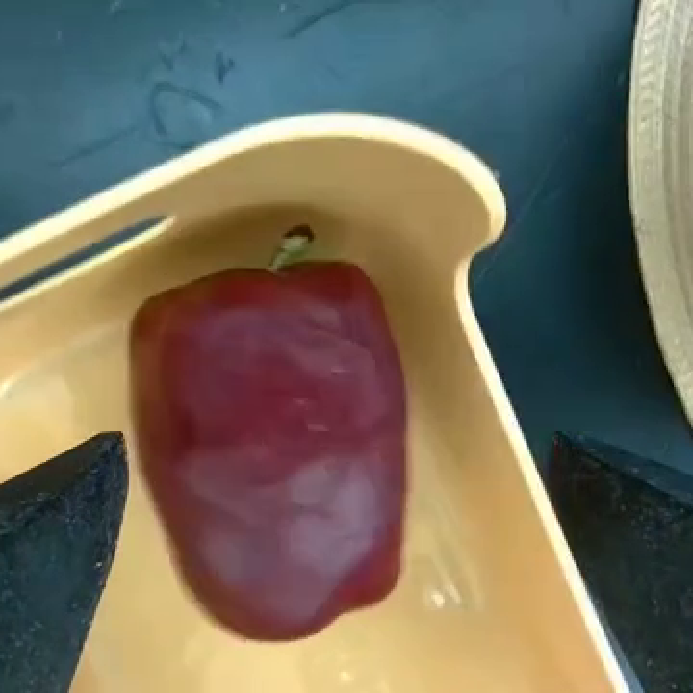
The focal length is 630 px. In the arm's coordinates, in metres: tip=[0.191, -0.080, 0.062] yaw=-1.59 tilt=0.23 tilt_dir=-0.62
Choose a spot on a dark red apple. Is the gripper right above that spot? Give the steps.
Dark red apple: at (274, 443)
Where the gripper would land: (325, 438)
Error right in the picture ≈ -0.010 m
Error up in the picture ≈ -0.001 m
Picture right, in the arm's axes = (cos(yaw), sin(yaw)) = (cos(-1.59), sin(-1.59)) = (-0.019, -1.000)
Picture up, in the arm's axes = (-sin(yaw), cos(yaw)) = (1.000, -0.019)
Move = error right · picture right + error up · picture up = -0.010 · (-0.019, -1.000) + (-0.001) · (1.000, -0.019) = (-0.001, 0.010) m
Target = tip + move = (0.191, -0.080) + (-0.001, 0.010) = (0.190, -0.070) m
Distance to move = √((-0.001)² + 0.010²) = 0.010 m
Lined up (within 0.02 m)? 0.010 < 0.02, so yes
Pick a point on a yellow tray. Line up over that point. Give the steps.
Yellow tray: at (470, 387)
Where the gripper would land: (325, 438)
Error right in the picture ≈ 0.034 m
Error up in the picture ≈ 0.008 m
Picture right, in the arm's axes = (cos(yaw), sin(yaw)) = (cos(-1.59), sin(-1.59)) = (-0.019, -1.000)
Picture up, in the arm's axes = (-sin(yaw), cos(yaw)) = (1.000, -0.019)
Move = error right · picture right + error up · picture up = 0.034 · (-0.019, -1.000) + 0.008 · (1.000, -0.019) = (0.007, -0.034) m
Target = tip + move = (0.191, -0.080) + (0.007, -0.034) = (0.198, -0.114) m
Distance to move = √(0.007² + (-0.034)²) = 0.035 m
Lined up before the move (within 0.02 m)? 0.035 ≥ 0.02, so no
